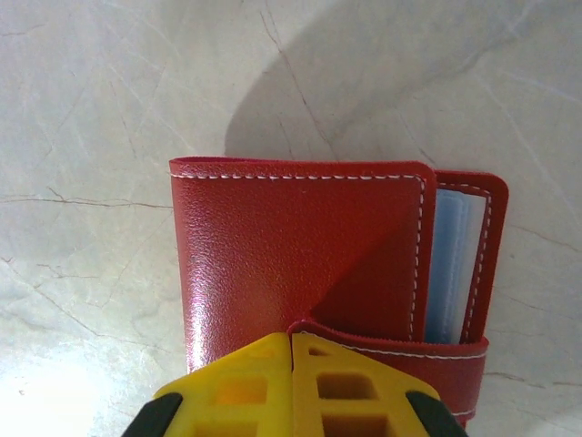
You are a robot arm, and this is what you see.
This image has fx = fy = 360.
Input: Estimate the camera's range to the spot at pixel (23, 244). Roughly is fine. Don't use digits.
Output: Five inches
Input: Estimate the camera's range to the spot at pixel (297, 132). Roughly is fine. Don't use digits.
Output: Four inches
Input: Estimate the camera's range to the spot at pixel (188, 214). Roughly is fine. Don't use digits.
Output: Four inches
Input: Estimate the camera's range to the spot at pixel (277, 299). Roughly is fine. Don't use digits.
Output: Four inches
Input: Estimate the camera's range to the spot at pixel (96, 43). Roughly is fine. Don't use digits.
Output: Four inches
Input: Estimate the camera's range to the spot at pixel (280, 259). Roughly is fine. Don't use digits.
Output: Four inches
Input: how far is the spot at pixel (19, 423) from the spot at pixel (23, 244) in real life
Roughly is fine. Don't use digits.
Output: Three inches
